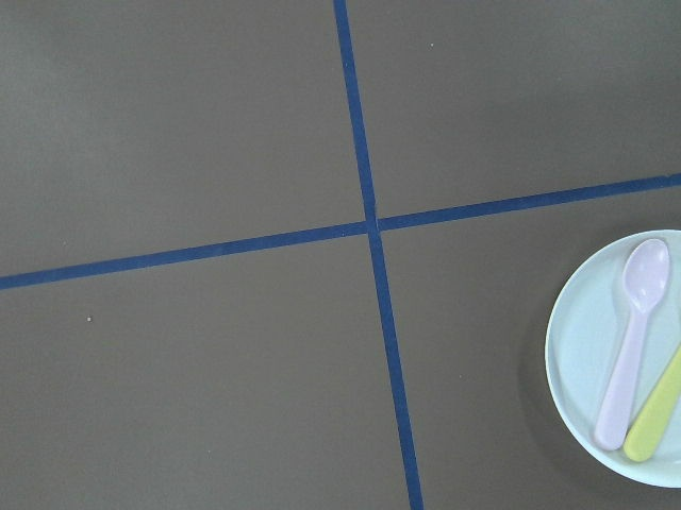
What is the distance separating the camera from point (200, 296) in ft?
1.290

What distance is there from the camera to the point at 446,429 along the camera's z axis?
1.253 feet

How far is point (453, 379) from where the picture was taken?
0.384 metres

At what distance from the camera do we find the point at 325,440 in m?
0.384

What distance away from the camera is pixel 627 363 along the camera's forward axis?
14.57 inches

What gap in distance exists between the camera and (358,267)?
0.391 m

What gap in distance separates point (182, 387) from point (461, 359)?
22.0cm

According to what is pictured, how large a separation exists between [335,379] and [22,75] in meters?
0.360

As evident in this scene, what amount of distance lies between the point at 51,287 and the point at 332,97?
0.274 m

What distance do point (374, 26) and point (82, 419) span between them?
0.393m

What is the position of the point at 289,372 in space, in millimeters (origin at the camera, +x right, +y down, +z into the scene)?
(-40, 91, 388)

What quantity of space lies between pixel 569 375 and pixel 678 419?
8.5 cm

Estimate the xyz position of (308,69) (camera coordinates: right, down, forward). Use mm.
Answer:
(-26, -153, 403)

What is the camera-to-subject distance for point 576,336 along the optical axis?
37.7cm

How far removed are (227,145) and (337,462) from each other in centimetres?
26.7

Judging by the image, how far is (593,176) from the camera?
0.391 metres

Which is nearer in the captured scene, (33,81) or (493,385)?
(493,385)

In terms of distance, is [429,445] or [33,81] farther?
[33,81]

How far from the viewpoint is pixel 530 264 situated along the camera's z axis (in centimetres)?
38.9

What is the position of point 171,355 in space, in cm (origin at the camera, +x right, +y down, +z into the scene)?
(-13.3, 7.8, 39.1)
